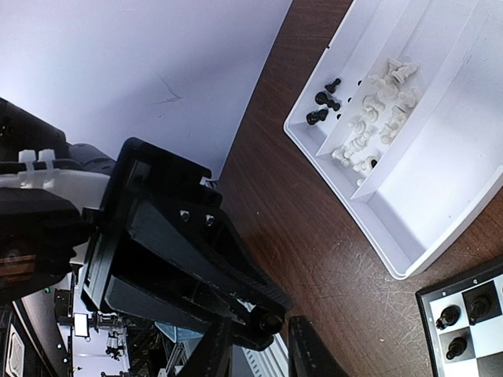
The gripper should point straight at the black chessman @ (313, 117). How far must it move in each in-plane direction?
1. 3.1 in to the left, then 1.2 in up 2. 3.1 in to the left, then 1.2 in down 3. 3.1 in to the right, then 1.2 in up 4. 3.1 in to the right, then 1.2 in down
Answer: 3. 3.1 in to the right, then 1.2 in up
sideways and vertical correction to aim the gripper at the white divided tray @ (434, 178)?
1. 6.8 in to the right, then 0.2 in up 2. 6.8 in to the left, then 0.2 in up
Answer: 1. 6.8 in to the right, then 0.2 in up
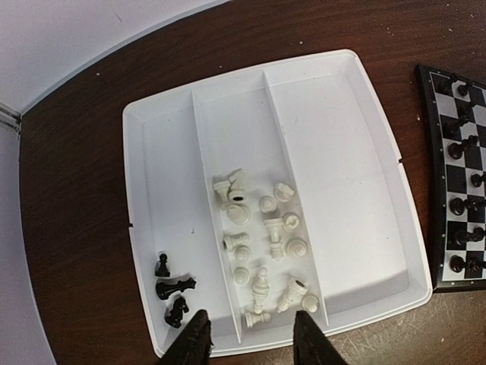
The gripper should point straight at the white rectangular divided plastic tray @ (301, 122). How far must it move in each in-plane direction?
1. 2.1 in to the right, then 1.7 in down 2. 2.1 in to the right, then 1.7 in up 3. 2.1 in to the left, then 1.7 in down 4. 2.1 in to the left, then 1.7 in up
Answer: 2. 2.1 in to the right, then 1.7 in up
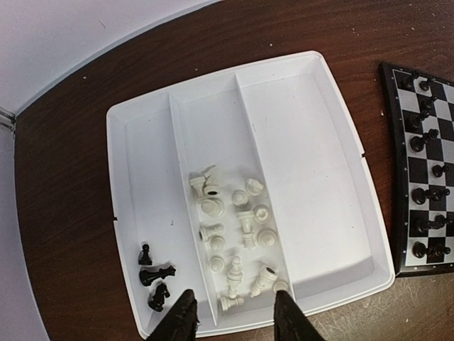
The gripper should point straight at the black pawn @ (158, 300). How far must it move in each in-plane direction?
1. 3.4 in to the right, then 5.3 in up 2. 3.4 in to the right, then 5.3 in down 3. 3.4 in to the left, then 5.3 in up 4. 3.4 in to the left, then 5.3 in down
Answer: 4. 3.4 in to the left, then 5.3 in down
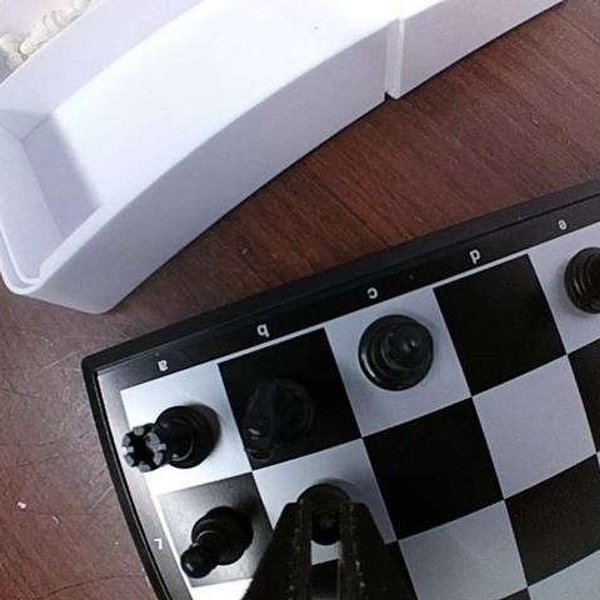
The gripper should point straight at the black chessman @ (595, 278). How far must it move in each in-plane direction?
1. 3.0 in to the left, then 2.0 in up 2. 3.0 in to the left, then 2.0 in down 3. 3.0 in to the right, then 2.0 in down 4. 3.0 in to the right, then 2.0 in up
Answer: 4. 3.0 in to the right, then 2.0 in up
